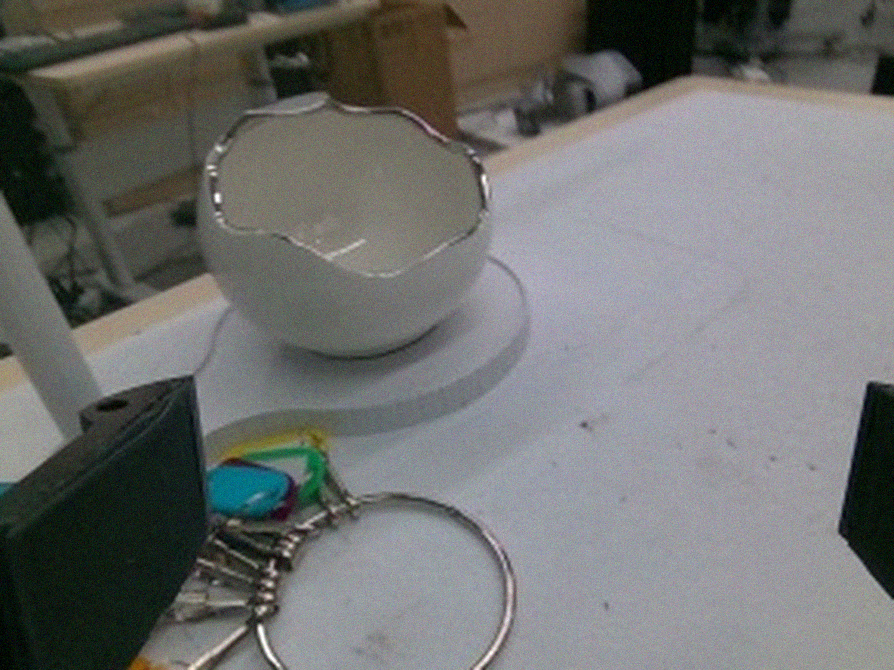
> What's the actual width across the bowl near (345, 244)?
12.5 centimetres.
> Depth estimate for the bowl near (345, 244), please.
35.2 centimetres.
